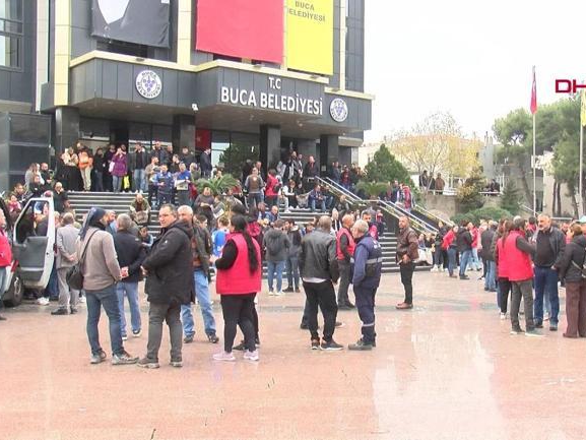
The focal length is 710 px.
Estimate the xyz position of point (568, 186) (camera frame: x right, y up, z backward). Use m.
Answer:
(21.28, 2.59, -54.13)

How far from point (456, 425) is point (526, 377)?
6.74 feet

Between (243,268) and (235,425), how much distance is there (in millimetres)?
2614

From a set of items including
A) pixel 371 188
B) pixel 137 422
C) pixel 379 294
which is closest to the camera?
pixel 137 422

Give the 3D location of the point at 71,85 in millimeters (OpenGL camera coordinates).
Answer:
(-7793, 4728, -25610)

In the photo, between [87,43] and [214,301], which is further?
[87,43]

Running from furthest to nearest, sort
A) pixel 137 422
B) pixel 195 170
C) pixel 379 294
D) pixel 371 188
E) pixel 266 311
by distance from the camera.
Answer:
pixel 371 188, pixel 195 170, pixel 379 294, pixel 266 311, pixel 137 422

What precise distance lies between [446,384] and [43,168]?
16.9 meters

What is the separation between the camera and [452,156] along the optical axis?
50.6 m

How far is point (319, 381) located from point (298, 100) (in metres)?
21.0

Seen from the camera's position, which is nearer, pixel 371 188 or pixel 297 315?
pixel 297 315

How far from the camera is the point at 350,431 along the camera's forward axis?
5496 mm

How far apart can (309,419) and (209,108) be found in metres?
21.7

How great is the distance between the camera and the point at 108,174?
2457 centimetres

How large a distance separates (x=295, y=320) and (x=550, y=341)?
3956mm

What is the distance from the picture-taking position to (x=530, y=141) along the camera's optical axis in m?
57.7

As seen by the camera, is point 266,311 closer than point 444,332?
No

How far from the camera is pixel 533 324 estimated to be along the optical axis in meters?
10.2

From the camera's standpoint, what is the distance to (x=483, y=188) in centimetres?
4322

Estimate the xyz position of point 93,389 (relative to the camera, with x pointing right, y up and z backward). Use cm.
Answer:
(-186, -159, -680)

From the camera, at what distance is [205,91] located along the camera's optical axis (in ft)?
85.8

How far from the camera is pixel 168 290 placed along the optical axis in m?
7.61

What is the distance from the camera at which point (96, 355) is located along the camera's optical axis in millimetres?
8002
